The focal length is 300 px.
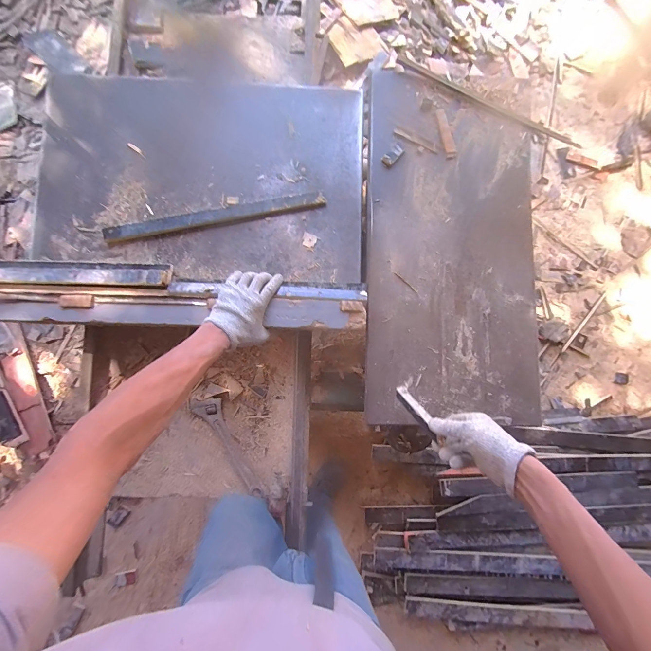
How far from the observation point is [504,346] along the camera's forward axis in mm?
666

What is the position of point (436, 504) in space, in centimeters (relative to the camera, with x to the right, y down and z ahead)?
(49.4, 79.7, 132.9)

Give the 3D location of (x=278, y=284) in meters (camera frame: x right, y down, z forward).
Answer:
(-0.098, -0.085, 0.621)

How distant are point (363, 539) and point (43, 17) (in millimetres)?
3077

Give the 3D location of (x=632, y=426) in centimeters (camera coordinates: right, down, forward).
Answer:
(141.6, 46.7, 137.7)

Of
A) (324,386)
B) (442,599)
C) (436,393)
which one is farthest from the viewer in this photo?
(442,599)

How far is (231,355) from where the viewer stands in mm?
729

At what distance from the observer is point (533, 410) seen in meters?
0.66

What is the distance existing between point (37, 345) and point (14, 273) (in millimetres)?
963

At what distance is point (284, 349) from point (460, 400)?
1.340 feet

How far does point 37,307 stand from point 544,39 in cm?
230.8

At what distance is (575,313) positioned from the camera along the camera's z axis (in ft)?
4.68

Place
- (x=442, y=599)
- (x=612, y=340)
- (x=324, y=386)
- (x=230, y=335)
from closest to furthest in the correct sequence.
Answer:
(x=230, y=335) → (x=324, y=386) → (x=442, y=599) → (x=612, y=340)

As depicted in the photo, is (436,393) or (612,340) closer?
(436,393)

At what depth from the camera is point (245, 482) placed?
718mm

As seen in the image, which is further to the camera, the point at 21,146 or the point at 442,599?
the point at 21,146

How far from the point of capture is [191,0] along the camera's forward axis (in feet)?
4.73

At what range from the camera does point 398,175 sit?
689mm

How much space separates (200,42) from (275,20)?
0.21 meters

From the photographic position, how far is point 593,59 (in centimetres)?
142.5

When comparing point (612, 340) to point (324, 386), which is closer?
point (324, 386)

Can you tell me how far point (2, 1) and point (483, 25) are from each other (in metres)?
2.46

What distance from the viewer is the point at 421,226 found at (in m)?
0.68
